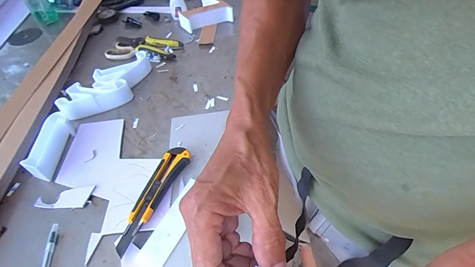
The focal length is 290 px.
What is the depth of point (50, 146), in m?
0.496
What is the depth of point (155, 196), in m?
0.426
